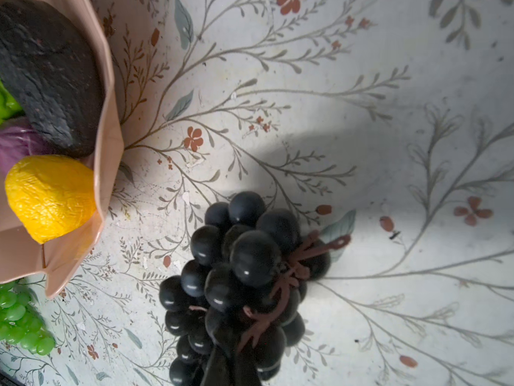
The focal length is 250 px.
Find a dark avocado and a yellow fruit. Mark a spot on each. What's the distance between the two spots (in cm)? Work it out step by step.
Dark avocado: pixel (43, 59), depth: about 15.1 cm
Yellow fruit: pixel (48, 182), depth: about 15.6 cm
Gap across the image: about 6.7 cm
Depth gap = 15.6 - 15.1 = 0.5 cm
Total distance = sqrt(gap across the image^2 + depth gap^2) = sqrt(6.7^2 + 0.5^2) = 6.7 cm
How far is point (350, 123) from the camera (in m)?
0.128
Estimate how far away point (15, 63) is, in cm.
14.6
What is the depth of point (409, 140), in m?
0.118
